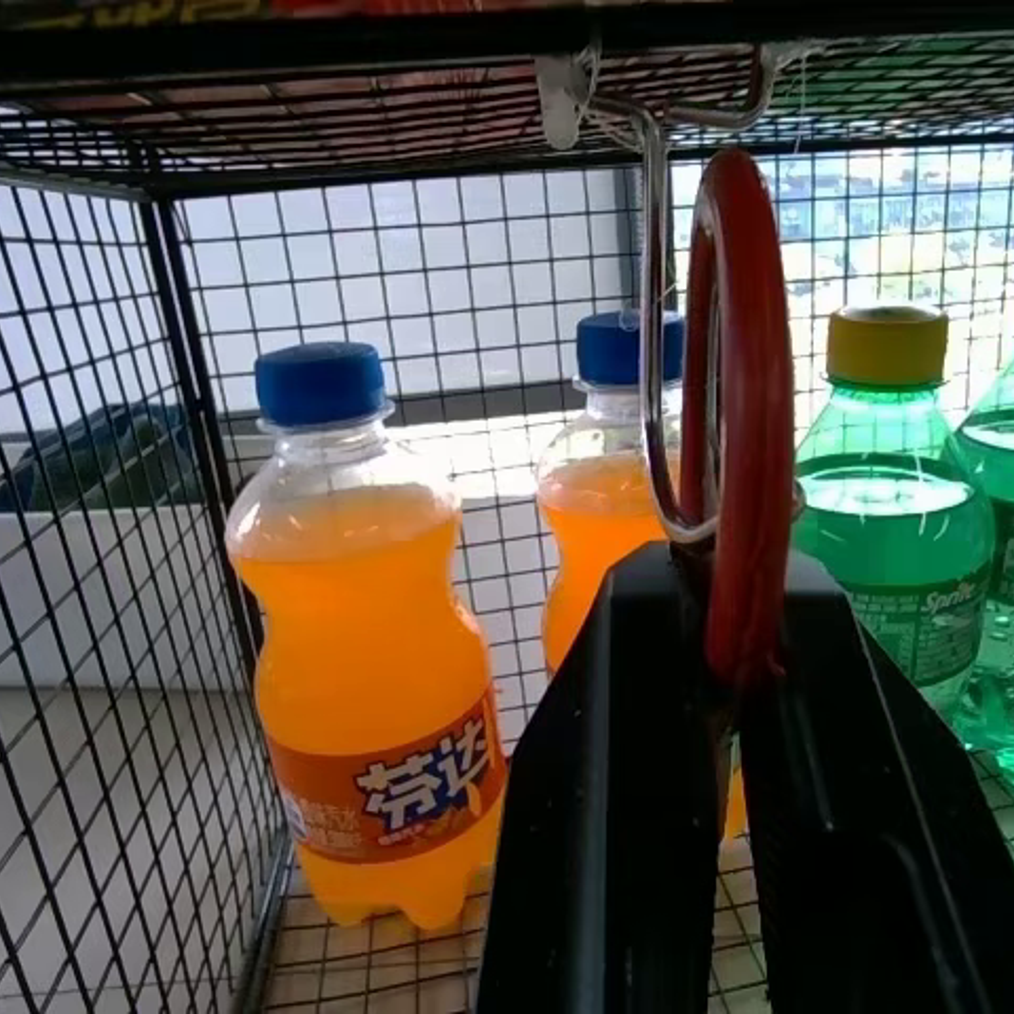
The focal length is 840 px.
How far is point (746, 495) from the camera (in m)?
0.064
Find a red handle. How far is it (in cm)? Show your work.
Pixel: (738, 286)
Edge pixels: (737, 151), (737, 681)
Span in the image = 681 - 151 = 530 px
True span ≈ 4.1 cm
Distance from the camera = focal length × true span / span in the image = 840 × 4.1 / 530 = 6.5 cm
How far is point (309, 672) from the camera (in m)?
0.207
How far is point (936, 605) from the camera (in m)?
0.217
